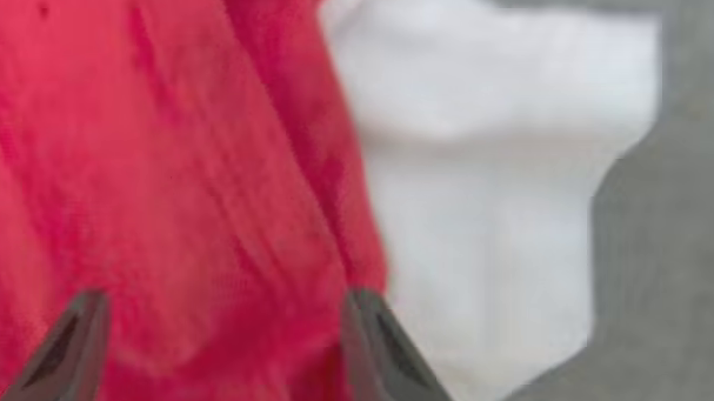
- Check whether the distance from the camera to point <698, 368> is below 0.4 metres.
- yep
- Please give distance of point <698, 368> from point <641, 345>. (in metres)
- 0.013 metres
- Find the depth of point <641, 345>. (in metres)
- 0.149 metres
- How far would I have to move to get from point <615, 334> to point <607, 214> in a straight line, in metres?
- 0.029 metres
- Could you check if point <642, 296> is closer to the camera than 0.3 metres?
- yep
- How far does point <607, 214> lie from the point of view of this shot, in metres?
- 0.144 metres
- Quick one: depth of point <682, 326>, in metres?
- 0.148 metres
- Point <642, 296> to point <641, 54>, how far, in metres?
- 0.053 metres
